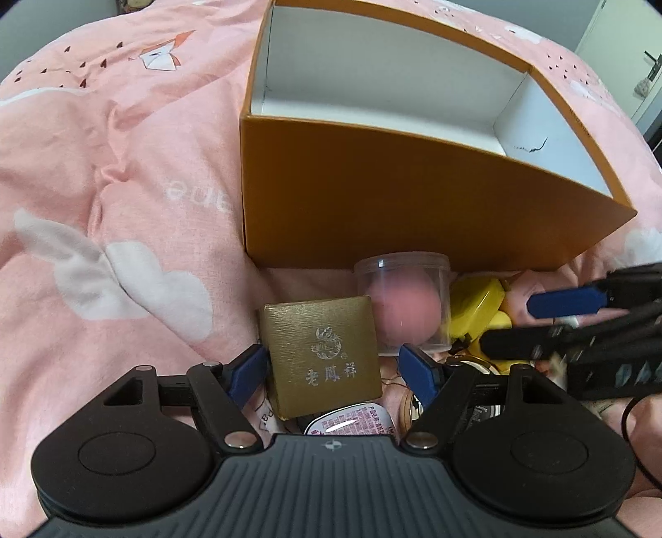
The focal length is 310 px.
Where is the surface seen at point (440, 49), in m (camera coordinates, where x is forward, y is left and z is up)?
(0.239, -0.110, 0.232)

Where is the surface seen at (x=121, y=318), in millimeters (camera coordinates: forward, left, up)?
(121, 100, -20)

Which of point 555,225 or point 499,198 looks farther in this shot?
point 555,225

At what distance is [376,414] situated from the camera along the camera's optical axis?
0.483 ft

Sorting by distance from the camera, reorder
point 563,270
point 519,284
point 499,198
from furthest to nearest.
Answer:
point 563,270
point 519,284
point 499,198

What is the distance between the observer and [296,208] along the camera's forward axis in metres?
0.142

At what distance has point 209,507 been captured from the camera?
0.040 meters

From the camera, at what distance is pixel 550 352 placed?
10.9 centimetres

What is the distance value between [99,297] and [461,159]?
17.9 cm

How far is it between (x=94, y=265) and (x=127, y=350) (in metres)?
0.063

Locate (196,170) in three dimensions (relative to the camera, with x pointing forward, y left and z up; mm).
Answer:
(187, 92, 72)

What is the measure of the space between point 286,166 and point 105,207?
154mm

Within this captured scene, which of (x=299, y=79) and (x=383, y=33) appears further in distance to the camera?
(x=299, y=79)

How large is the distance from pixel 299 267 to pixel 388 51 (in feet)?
0.776

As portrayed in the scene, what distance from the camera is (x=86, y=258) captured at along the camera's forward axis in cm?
13.2

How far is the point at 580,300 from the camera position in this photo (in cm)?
15.0

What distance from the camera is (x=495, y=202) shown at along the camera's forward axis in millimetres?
145

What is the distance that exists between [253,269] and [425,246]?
107 millimetres

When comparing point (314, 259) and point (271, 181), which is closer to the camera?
point (271, 181)

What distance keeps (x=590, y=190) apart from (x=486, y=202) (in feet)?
0.253

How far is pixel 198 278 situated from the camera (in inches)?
6.14

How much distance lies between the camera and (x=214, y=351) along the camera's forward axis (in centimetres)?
15.1

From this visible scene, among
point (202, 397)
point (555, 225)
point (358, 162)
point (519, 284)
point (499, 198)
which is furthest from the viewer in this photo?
point (519, 284)
